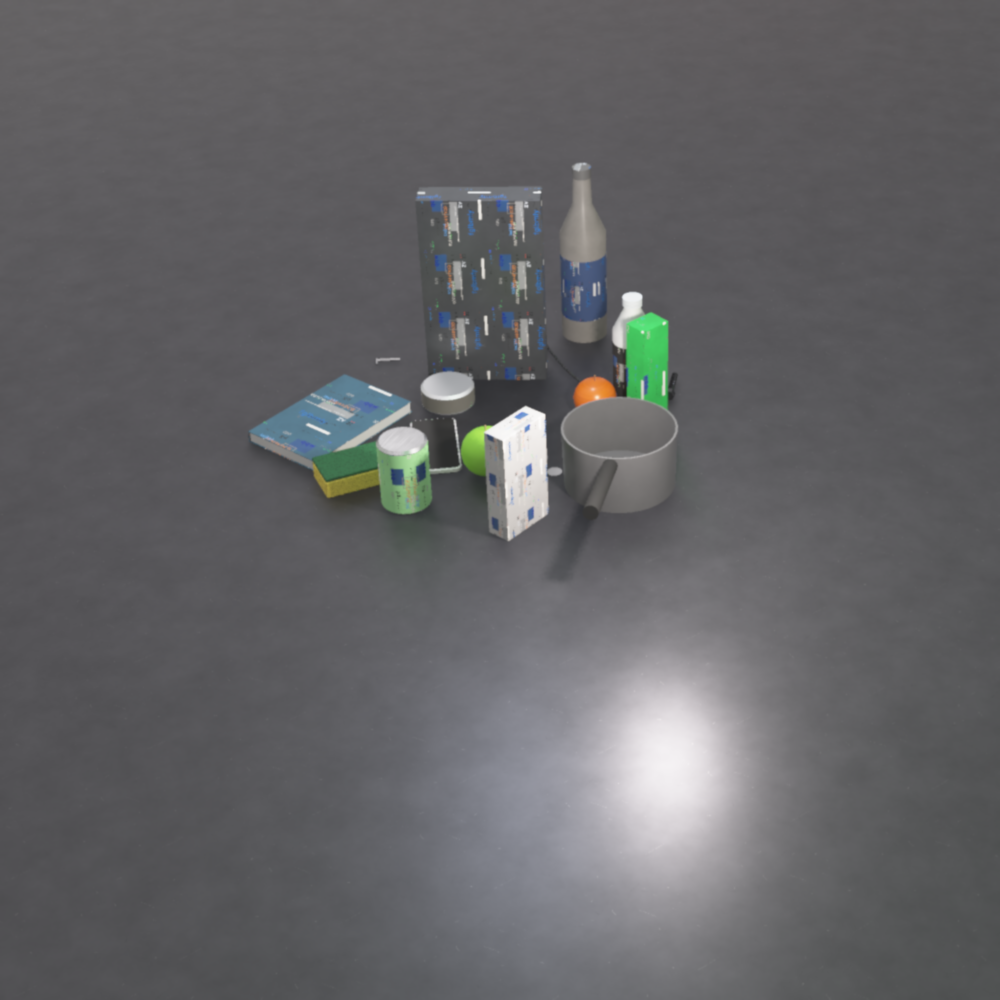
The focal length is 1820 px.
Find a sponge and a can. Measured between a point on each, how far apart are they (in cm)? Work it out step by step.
Sponge: pixel (347, 470), depth ≈ 270.3 cm
Can: pixel (447, 393), depth ≈ 287.2 cm
Difference across the image ≈ 19.0 cm
Depth difference = 287.2 - 270.3 = 16.9 cm
Distance = √(difference across the image² + depth difference²) = √(19.0² + 16.9²) = 25.4 cm
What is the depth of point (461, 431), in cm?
284.3
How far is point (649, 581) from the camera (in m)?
2.501
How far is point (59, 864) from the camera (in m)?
2.103
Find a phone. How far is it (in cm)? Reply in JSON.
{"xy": [441, 444], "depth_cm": 279.9}
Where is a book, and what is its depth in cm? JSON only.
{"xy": [330, 420], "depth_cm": 285.1}
